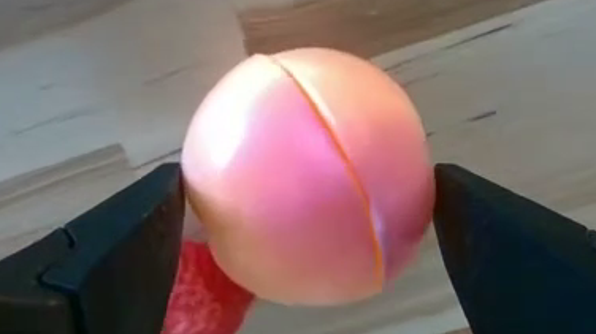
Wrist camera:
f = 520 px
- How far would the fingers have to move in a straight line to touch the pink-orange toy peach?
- 18 millimeters
